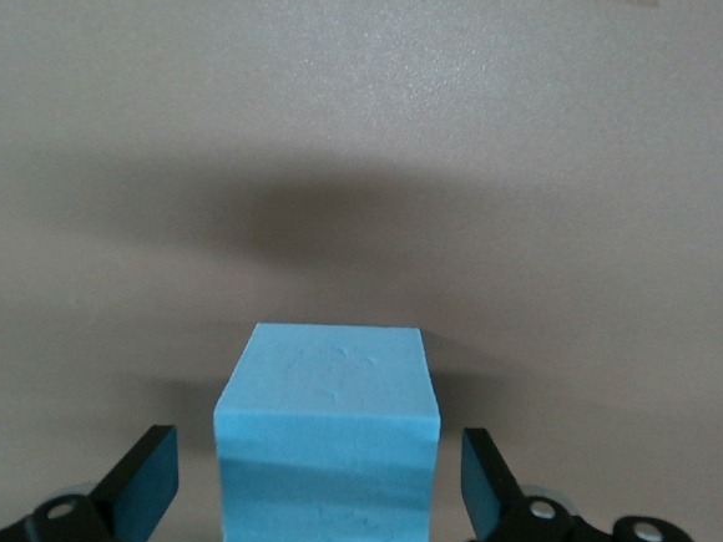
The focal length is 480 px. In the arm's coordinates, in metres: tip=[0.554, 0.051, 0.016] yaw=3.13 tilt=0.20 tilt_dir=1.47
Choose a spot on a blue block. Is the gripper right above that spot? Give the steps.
Blue block: pixel (329, 450)
Where the gripper would land: (321, 437)
Error right in the picture ≈ 0.005 m
Error up in the picture ≈ 0.019 m (measured parallel to the ground, though from here the point appears below the landing spot)
Picture right, in the arm's axes = (cos(yaw), sin(yaw)) = (cos(3.13), sin(3.13)) = (-1.000, 0.012)
Picture up, in the arm's axes = (-sin(yaw), cos(yaw)) = (-0.012, -1.000)
Move = error right × picture right + error up × picture up = 0.005 × (-1.000, 0.012) + 0.019 × (-0.012, -1.000) = (-0.005, -0.019) m
Goal = tip + move = (0.554, 0.051) + (-0.005, -0.019) = (0.549, 0.032) m
Distance to move = √((-0.005)² + (-0.019)²) = 0.01965 m
Lined up (within 0.02 m)? 0.01965 < 0.02, so yes
